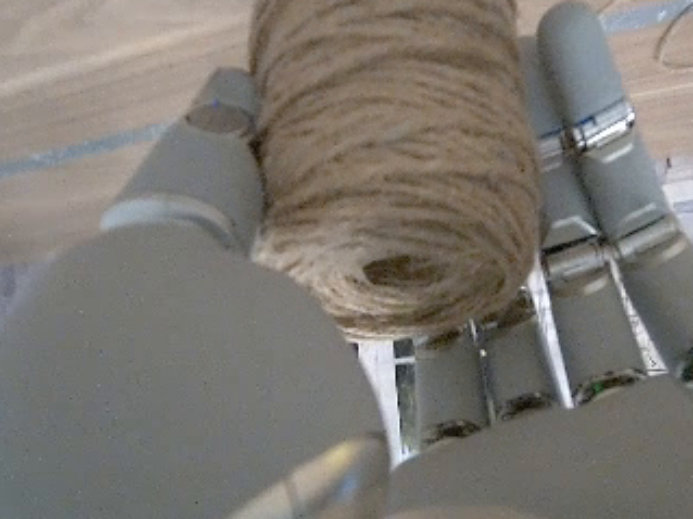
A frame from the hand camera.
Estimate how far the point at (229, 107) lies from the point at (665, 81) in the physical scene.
32.5 cm
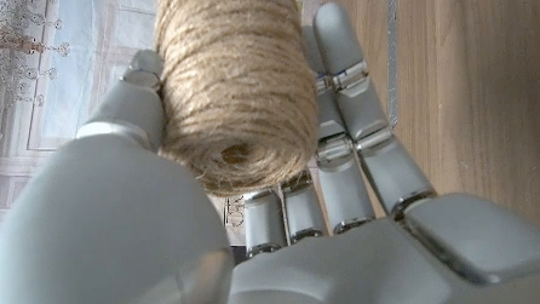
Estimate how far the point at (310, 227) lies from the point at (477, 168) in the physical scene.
21.0 cm
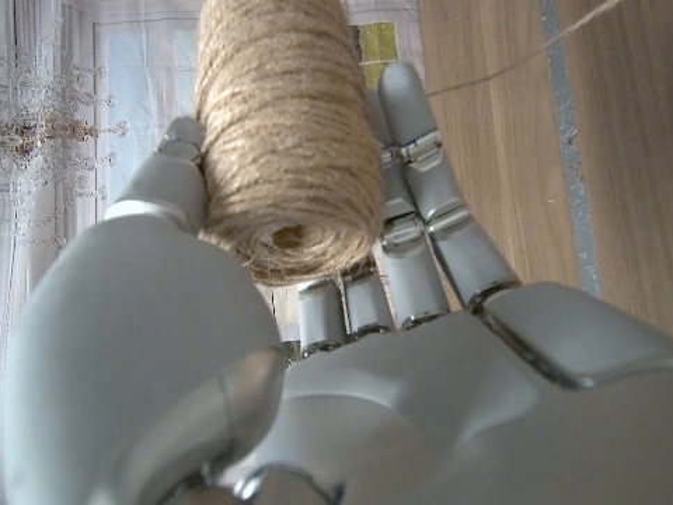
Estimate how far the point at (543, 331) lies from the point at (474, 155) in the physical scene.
46.7 cm
